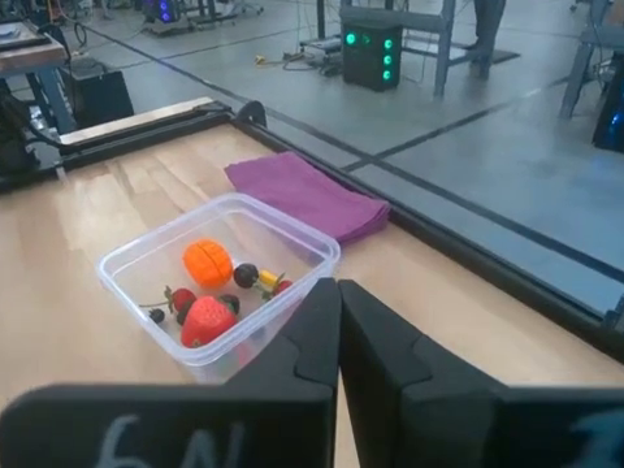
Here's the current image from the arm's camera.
The camera sees pixel (82, 337) at a depth of 39 cm.
In this image, the depth of the strawberry seen at (208, 320) is roughly 35 cm.
Between the orange ball seen at (208, 264) and pixel (560, 267), the object deeper in the scene is pixel (560, 267).
In camera coordinates, pixel (329, 147) has a depth of 270 cm.
Between pixel (86, 297) and pixel (529, 18), the object deeper in the scene is pixel (529, 18).
Relative to the camera, pixel (33, 358) sits at a depth of 38 cm.
In the real scene, the orange ball seen at (208, 264) and the strawberry seen at (208, 320) are separated by 8 cm, point to point.
